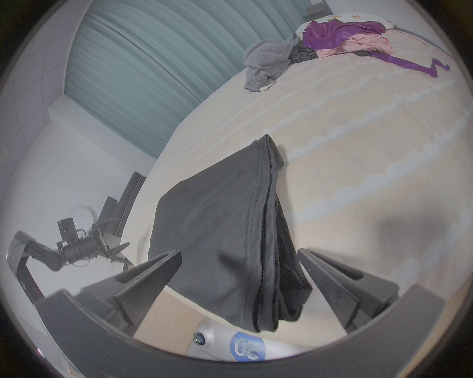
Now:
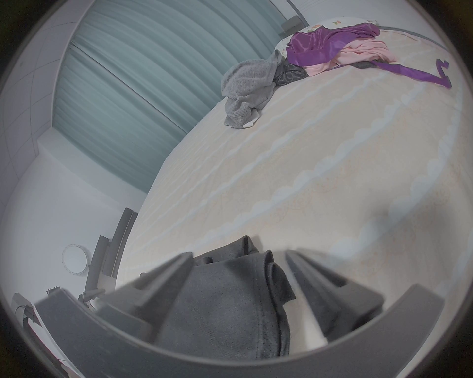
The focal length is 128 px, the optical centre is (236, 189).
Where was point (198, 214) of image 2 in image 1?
[217, 145]
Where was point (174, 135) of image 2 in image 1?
[190, 103]
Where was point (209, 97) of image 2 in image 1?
[227, 70]
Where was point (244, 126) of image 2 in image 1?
[260, 89]
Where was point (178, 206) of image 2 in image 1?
[198, 148]
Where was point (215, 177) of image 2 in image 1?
[234, 122]
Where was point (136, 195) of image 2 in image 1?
[146, 160]
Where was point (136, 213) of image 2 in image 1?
[144, 177]
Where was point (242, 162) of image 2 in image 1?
[256, 110]
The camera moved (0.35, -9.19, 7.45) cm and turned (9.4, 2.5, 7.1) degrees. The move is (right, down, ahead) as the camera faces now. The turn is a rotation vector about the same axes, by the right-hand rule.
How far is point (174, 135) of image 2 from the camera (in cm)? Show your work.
Match in image 1: (190, 103)
Lens distortion: too large to triangulate
Estimated depth ≈ 147.4 cm
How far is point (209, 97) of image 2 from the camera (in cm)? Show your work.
Match in image 1: (227, 70)
Lens distortion: too large to triangulate
Estimated depth ≈ 119.7 cm
